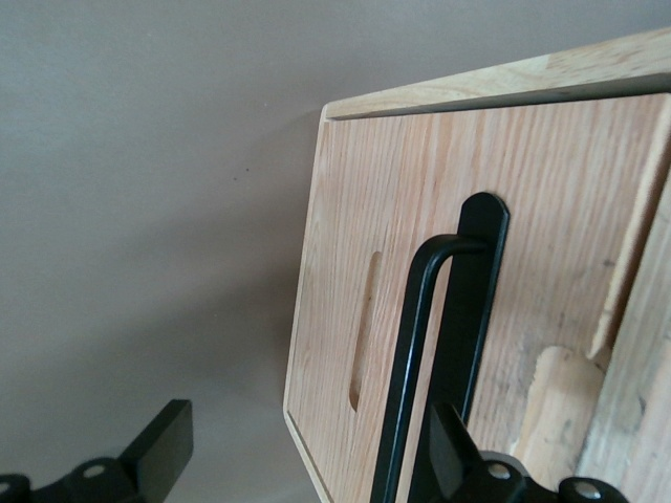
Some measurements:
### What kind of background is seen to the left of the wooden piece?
A plain grey surface

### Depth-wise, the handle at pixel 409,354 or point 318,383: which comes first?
The handle at pixel 409,354, I think.

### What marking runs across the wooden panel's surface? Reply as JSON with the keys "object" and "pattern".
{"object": "wooden panel", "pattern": "streaky wood grain"}

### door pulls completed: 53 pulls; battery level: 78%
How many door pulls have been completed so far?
53 pulls

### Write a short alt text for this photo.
A robot gripper's black fingers near a light wooden cabinet with a black handle.

